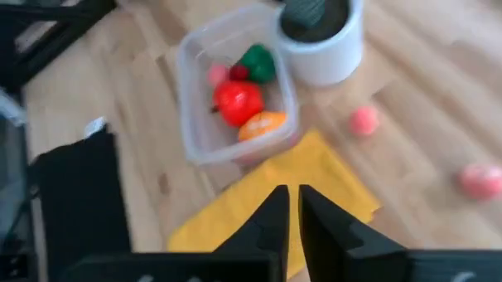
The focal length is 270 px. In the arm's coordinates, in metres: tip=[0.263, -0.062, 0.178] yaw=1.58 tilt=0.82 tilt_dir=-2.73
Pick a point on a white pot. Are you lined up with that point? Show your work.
White pot: pixel (323, 61)
Spot straight below the gripper: (354, 232)
Error right in the image ≈ -0.006 m
Error up in the image ≈ 0.172 m
Image right, in the arm's axes = (cos(yaw), sin(yaw)) = (cos(1.58), sin(1.58)) = (-0.009, 1.000)
Image up, in the arm's axes = (-sin(yaw), cos(yaw)) = (-1.000, -0.009)
Move = error right × image right + error up × image up = -0.006 × (-0.009, 1.000) + 0.172 × (-1.000, -0.009) = (-0.172, -0.008) m
Goal = tip + move = (0.263, -0.062) + (-0.172, -0.008) = (0.091, -0.070) m
Length of the move = √((-0.172)² + (-0.008)²) = 0.172 m
Lined up (within 0.02 m)? 0.172 ≥ 0.02, so no
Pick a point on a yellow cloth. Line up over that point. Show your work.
Yellow cloth: pixel (308, 165)
Spot straight below the gripper: (354, 232)
Error right in the image ≈ -0.040 m
Error up in the image ≈ 0.071 m
Image right, in the arm's axes = (cos(yaw), sin(yaw)) = (cos(1.58), sin(1.58)) = (-0.009, 1.000)
Image up, in the arm's axes = (-sin(yaw), cos(yaw)) = (-1.000, -0.009)
Move = error right × image right + error up × image up = -0.040 × (-0.009, 1.000) + 0.071 × (-1.000, -0.009) = (-0.071, -0.041) m
Goal = tip + move = (0.263, -0.062) + (-0.071, -0.041) = (0.192, -0.103) m
Length of the move = √((-0.071)² + (-0.041)²) = 0.082 m
Lined up before the move (within 0.02 m)? 0.082 ≥ 0.02, so no
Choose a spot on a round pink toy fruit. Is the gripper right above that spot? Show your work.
Round pink toy fruit: pixel (363, 119)
Spot straight below the gripper: (354, 232)
Error right in the image ≈ 0.024 m
Error up in the image ≈ 0.113 m
Image right, in the arm's axes = (cos(yaw), sin(yaw)) = (cos(1.58), sin(1.58)) = (-0.009, 1.000)
Image up, in the arm's axes = (-sin(yaw), cos(yaw)) = (-1.000, -0.009)
Move = error right × image right + error up × image up = 0.024 × (-0.009, 1.000) + 0.113 × (-1.000, -0.009) = (-0.113, 0.023) m
Goal = tip + move = (0.263, -0.062) + (-0.113, 0.023) = (0.150, -0.039) m
Length of the move = √((-0.113)² + 0.023²) = 0.115 m
Lined up (within 0.02 m)? 0.115 ≥ 0.02, so no
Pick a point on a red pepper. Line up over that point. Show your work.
Red pepper: pixel (238, 102)
Spot straight below the gripper: (354, 232)
Error right in the image ≈ -0.110 m
Error up in the image ≈ 0.146 m
Image right, in the arm's axes = (cos(yaw), sin(yaw)) = (cos(1.58), sin(1.58)) = (-0.009, 1.000)
Image up, in the arm's axes = (-sin(yaw), cos(yaw)) = (-1.000, -0.009)
Move = error right × image right + error up × image up = -0.110 × (-0.009, 1.000) + 0.146 × (-1.000, -0.009) = (-0.145, -0.111) m
Goal = tip + move = (0.263, -0.062) + (-0.145, -0.111) = (0.118, -0.173) m
Length of the move = √((-0.145)² + (-0.111)²) = 0.183 m
Lined up before the move (within 0.02 m)? 0.183 ≥ 0.02, so no
